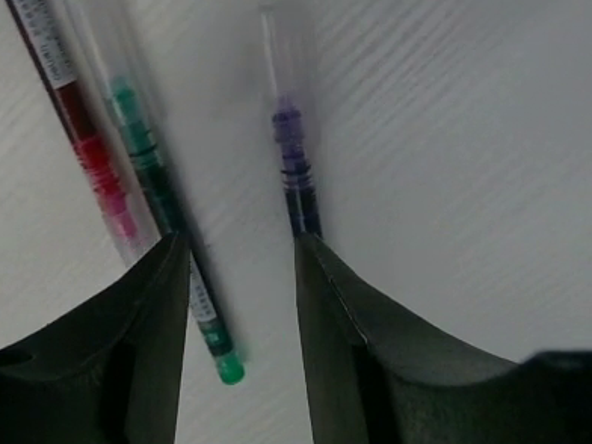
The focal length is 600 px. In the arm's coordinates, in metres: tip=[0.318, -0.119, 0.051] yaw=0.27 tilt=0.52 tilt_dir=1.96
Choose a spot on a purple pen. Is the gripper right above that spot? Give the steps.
Purple pen: pixel (289, 58)
Spot straight below the gripper: (250, 159)
Gap right in the picture ≈ 0.011 m
Gap up in the picture ≈ 0.033 m
Picture right, in the arm's axes = (cos(yaw), sin(yaw)) = (cos(0.27), sin(0.27)) = (0.964, 0.267)
Picture up, in the arm's axes = (-sin(yaw), cos(yaw)) = (-0.267, 0.964)
Move = gap right × picture right + gap up × picture up = 0.011 × (0.964, 0.267) + 0.033 × (-0.267, 0.964) = (0.002, 0.035) m
Target = tip + move = (0.318, -0.119) + (0.002, 0.035) = (0.320, -0.084) m
Length of the move = √(0.002² + 0.035²) = 0.035 m
Lined up (within 0.02 m)? 0.035 ≥ 0.02, so no
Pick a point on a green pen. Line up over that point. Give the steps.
Green pen: pixel (94, 11)
Spot straight below the gripper: (250, 159)
Gap right in the picture ≈ -0.045 m
Gap up in the picture ≈ 0.048 m
Picture right, in the arm's axes = (cos(yaw), sin(yaw)) = (cos(0.27), sin(0.27)) = (0.964, 0.267)
Picture up, in the arm's axes = (-sin(yaw), cos(yaw)) = (-0.267, 0.964)
Move = gap right × picture right + gap up × picture up = -0.045 × (0.964, 0.267) + 0.048 × (-0.267, 0.964) = (-0.056, 0.034) m
Target = tip + move = (0.318, -0.119) + (-0.056, 0.034) = (0.262, -0.085) m
Length of the move = √((-0.056)² + 0.034²) = 0.066 m
Lined up before moving (within 0.02 m)? 0.066 ≥ 0.02, so no
